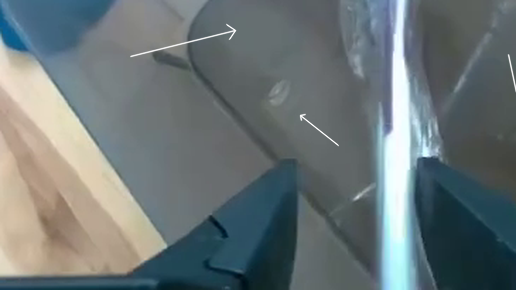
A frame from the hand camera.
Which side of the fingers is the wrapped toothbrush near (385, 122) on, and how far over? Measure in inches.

0.4 inches right

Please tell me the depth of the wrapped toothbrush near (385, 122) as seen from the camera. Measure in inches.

5.9 inches

